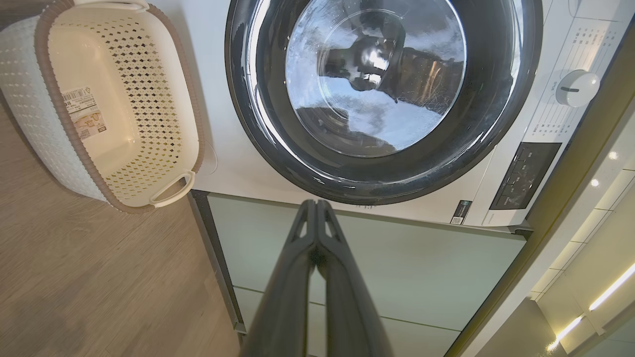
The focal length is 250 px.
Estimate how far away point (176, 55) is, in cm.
42.6
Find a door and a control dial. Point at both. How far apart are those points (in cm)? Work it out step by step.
Door: at (501, 99), depth ≈ 37.9 cm
Control dial: at (576, 88), depth ≈ 37.2 cm
Offset across the image ≈ 12.9 cm
Depth offset = 37.9 - 37.2 = 0.7 cm
Total distance = √(offset across the image² + depth offset²) = √(12.9² + 0.7²) = 12.9 cm
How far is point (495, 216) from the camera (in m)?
0.53
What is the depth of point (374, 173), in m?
0.50
